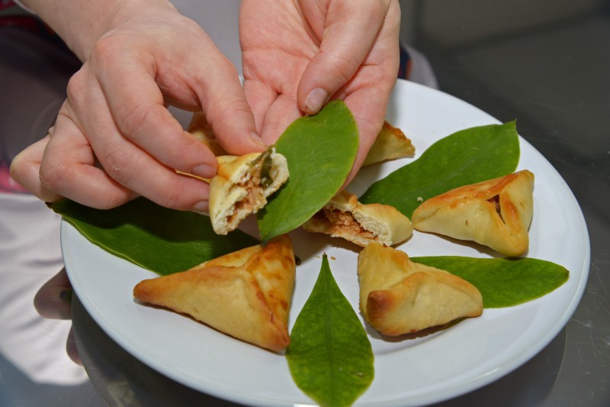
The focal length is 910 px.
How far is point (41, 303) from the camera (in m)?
0.523
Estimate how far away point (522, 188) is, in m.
0.509
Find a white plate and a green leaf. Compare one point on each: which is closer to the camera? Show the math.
White plate: pixel (393, 360), depth ≈ 43.0 cm
Green leaf: pixel (152, 234), depth ≈ 49.7 cm
Compare the depths: 43.0 < 49.7
Closer: white plate
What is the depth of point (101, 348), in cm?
48.3
